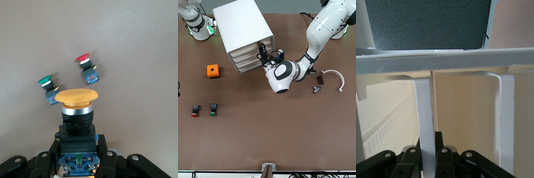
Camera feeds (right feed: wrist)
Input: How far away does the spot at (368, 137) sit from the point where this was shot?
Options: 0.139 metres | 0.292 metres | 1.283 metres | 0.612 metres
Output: 0.139 metres
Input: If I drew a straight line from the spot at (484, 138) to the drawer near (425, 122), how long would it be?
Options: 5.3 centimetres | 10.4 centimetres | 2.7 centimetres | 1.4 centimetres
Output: 10.4 centimetres
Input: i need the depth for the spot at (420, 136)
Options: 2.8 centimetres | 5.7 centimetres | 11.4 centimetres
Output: 11.4 centimetres
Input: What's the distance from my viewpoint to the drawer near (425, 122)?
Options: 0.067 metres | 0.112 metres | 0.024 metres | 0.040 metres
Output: 0.112 metres
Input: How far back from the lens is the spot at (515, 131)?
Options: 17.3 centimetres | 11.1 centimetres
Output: 17.3 centimetres
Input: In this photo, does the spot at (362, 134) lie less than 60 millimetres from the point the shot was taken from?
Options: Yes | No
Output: No
